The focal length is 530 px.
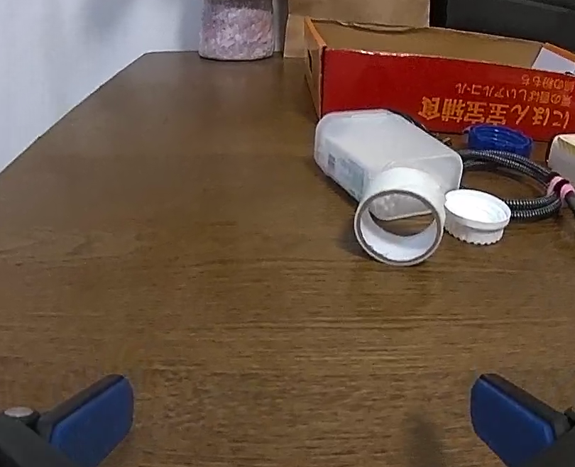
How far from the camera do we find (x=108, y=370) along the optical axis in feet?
0.657

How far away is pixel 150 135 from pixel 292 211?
7.16 inches

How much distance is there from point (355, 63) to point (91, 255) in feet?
0.892

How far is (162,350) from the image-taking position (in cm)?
21.2

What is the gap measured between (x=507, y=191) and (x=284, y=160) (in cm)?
16.6

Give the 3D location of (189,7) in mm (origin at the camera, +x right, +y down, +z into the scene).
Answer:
(-157, -359, 778)

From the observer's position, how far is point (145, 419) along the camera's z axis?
17.9cm

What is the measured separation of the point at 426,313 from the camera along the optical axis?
237 mm

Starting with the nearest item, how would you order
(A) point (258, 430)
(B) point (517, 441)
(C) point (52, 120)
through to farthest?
(B) point (517, 441), (A) point (258, 430), (C) point (52, 120)

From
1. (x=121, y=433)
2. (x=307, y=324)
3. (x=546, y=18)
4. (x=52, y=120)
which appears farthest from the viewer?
(x=52, y=120)

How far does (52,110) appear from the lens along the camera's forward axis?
33.88 inches

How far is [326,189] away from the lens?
1.140ft

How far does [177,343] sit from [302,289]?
6.7 centimetres

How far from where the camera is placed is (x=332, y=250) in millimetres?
282

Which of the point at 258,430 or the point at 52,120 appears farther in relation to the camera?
the point at 52,120

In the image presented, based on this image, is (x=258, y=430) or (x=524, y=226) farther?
(x=524, y=226)

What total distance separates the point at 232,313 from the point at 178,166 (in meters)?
0.177

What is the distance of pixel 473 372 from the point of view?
0.665ft

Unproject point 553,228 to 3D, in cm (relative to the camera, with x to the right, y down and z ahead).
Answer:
(17.2, -0.4, 31.3)

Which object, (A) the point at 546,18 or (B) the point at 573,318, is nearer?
(B) the point at 573,318

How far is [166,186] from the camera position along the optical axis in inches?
13.78

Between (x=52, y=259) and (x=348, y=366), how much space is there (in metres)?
0.168

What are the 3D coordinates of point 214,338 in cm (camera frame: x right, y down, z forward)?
(-3.1, 4.4, 22.0)
